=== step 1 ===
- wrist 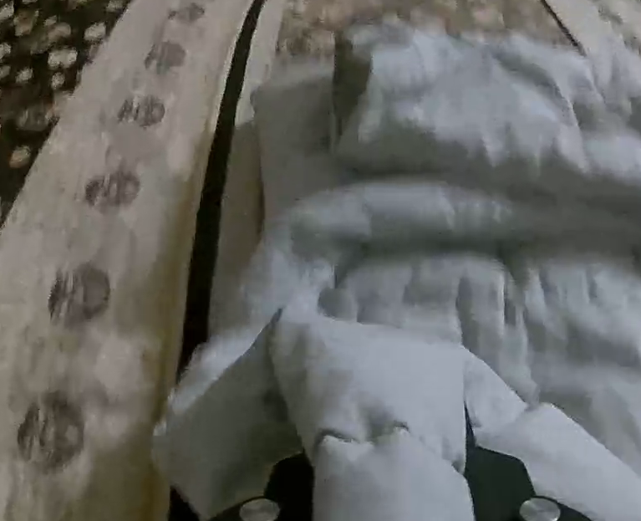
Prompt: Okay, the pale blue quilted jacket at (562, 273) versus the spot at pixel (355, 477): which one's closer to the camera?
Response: spot at pixel (355, 477)

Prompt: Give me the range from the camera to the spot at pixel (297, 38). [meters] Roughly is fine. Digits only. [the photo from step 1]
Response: 0.53

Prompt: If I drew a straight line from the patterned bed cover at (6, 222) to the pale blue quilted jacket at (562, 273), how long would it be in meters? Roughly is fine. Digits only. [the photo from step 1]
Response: 0.40

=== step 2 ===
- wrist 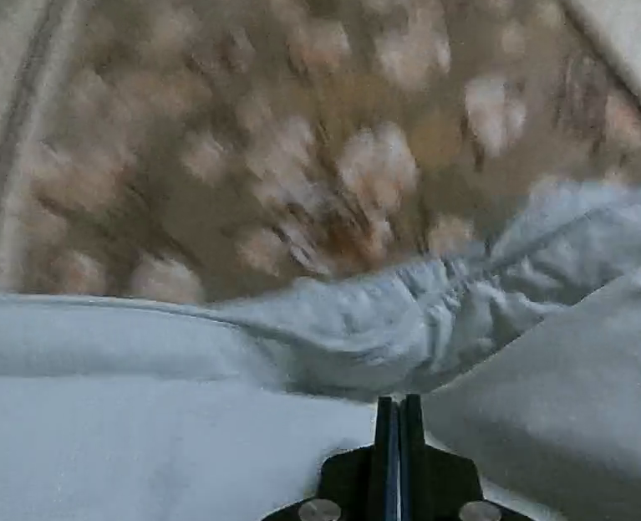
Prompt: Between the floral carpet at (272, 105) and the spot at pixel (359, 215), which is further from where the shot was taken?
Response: floral carpet at (272, 105)

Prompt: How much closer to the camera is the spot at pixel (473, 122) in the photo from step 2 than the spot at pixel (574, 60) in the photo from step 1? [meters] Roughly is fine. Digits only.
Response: 0.08

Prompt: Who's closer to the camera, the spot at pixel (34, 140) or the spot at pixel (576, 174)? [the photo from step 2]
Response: spot at pixel (576, 174)

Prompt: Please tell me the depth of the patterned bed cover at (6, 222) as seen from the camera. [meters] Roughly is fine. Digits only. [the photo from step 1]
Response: 0.35

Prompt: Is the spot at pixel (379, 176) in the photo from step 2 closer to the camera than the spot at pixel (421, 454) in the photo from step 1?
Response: no

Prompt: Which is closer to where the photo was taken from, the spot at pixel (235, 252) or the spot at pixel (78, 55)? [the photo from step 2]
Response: spot at pixel (235, 252)

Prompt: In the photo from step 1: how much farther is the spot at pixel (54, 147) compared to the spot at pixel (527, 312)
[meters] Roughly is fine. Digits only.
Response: 0.15

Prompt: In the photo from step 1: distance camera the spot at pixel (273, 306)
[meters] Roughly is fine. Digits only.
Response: 0.25

